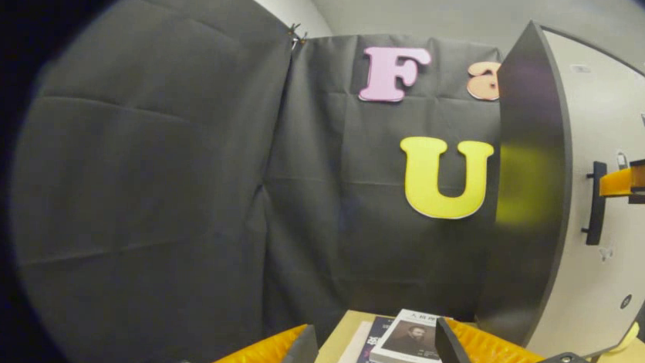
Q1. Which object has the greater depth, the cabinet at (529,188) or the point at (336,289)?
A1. The point at (336,289).

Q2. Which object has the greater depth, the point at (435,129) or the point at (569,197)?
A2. The point at (435,129).

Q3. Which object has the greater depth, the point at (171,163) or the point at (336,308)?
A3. The point at (336,308).

